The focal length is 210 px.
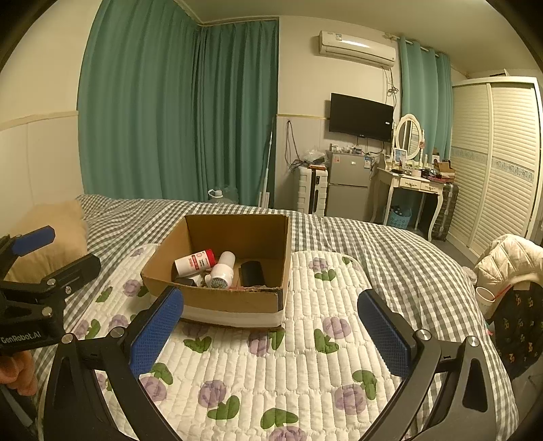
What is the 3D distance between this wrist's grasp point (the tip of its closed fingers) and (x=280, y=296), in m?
0.139

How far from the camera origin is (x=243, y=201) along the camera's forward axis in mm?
2394

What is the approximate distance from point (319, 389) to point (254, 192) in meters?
2.278

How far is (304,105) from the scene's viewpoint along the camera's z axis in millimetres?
1909

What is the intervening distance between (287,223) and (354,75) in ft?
7.415

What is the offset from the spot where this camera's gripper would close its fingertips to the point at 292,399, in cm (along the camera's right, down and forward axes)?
(2.6, 18.6, 7.3)

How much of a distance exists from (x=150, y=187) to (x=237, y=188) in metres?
1.120

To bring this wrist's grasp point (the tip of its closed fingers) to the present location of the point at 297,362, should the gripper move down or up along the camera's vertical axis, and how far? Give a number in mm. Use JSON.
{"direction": "down", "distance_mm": 154}

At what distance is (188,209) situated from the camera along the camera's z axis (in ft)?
2.078

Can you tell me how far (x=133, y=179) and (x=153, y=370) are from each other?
140.8 cm

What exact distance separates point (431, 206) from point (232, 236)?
240.1 cm

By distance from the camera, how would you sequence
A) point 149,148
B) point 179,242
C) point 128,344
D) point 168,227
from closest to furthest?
point 128,344 < point 179,242 < point 168,227 < point 149,148

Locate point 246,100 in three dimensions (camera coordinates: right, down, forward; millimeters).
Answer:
(-272, -1370, 1956)

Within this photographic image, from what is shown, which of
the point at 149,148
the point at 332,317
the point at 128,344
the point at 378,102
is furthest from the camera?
the point at 378,102

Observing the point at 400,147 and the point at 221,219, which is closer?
the point at 221,219

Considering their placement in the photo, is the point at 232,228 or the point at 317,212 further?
the point at 317,212

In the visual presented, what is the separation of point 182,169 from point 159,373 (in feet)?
6.674

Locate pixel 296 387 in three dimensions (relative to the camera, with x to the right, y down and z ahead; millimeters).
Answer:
(33, 212, 218)

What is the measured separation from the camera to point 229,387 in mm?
219

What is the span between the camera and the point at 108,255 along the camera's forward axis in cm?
37.7

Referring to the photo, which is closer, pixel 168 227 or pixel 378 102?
pixel 168 227

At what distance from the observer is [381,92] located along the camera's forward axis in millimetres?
1722

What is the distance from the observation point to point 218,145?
2175 mm

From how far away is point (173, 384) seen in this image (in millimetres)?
204

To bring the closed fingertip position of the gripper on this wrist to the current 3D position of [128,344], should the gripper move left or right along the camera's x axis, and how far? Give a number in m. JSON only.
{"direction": "left", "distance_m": 0.051}

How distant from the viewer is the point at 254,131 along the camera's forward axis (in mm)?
2115

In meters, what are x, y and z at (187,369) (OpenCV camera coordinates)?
(-0.121, 0.205, 0.235)
